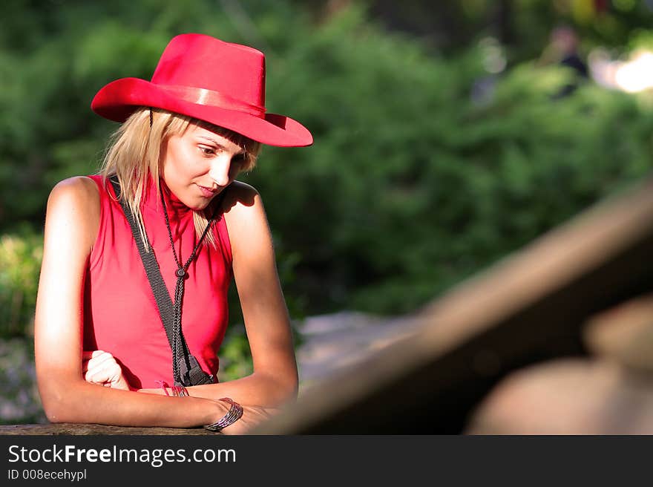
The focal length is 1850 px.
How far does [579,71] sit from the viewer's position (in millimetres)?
22250

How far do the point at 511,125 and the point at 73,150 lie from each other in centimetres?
608

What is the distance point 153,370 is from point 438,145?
14.7m

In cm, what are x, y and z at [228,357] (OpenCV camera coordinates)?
(-46, 53, 864)

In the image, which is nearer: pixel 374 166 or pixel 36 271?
pixel 36 271

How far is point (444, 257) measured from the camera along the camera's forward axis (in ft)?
59.4

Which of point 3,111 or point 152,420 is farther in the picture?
point 3,111

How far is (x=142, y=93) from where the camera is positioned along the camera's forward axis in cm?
459

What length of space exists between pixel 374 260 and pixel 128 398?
14.0 meters

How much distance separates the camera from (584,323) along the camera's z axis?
1.80 meters

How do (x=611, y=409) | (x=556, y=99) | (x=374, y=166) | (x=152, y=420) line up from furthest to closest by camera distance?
(x=556, y=99) → (x=374, y=166) → (x=152, y=420) → (x=611, y=409)

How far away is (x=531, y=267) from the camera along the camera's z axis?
166 cm

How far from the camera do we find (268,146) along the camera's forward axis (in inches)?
635

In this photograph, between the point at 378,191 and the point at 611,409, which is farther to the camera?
the point at 378,191

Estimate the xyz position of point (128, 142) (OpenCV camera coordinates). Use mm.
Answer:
(-503, -256, 4703)

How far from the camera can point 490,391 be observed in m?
1.82

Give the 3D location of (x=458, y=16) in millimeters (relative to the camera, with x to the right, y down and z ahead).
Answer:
(2739, -4687, 38219)

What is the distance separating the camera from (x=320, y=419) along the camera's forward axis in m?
1.74

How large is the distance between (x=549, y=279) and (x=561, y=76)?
1925cm

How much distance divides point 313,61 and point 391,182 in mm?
1639

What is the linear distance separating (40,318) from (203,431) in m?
0.46

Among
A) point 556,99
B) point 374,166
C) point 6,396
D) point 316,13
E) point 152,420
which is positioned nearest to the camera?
point 152,420

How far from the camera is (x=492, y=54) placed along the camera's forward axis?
22375 millimetres
